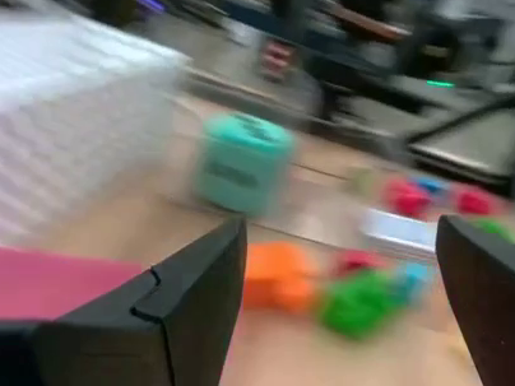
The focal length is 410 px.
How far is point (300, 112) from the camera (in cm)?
76.0
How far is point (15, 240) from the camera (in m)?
0.289
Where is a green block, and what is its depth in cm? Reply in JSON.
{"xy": [360, 302], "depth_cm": 32.5}
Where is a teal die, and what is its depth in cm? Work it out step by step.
Pixel: (246, 156)
Edge pixels: (231, 209), (254, 117)
Size in pixels = sqrt((254 - 231)**2 + (209 - 117)**2) = 95 px
True size ~ 10.1 cm
Distance = focal length * true size / size in pixels = 410 * 10.1 / 95 = 43.6 cm
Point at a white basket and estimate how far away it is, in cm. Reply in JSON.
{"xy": [33, 111], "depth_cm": 26.8}
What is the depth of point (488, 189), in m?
0.779
